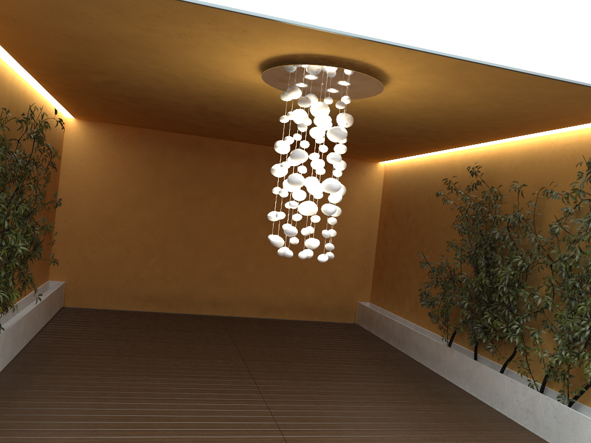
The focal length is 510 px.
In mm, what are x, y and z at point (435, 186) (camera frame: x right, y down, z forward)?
(2094, -531, 7658)

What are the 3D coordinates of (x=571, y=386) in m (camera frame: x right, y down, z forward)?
(2.61, 1.57, 4.86)

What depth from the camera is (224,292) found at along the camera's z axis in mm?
8808

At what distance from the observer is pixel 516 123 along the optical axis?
5.15m

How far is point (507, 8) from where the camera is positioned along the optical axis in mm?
3507

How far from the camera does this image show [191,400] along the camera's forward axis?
189 inches

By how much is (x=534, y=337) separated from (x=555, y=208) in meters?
1.35

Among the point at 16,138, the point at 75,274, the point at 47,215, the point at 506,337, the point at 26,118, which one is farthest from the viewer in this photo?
the point at 75,274

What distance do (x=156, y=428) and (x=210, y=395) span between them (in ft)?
2.91

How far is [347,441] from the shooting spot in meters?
4.26

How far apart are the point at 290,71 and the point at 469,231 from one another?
337 cm

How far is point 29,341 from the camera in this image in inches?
238

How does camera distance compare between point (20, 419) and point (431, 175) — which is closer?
point (20, 419)

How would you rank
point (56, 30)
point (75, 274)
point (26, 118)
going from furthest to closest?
point (75, 274)
point (26, 118)
point (56, 30)

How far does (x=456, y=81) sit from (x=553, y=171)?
2115mm

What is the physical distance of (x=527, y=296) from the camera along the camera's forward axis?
5.16 meters

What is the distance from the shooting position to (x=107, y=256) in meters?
8.30

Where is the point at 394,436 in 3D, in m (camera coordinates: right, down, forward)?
(0.86, 1.88, 4.45)

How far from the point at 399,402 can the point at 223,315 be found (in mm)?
4188

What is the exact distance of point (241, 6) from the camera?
305cm

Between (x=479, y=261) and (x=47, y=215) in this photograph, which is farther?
(x=47, y=215)

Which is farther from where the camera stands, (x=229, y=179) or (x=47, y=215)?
(x=229, y=179)

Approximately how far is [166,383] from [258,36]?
351 centimetres
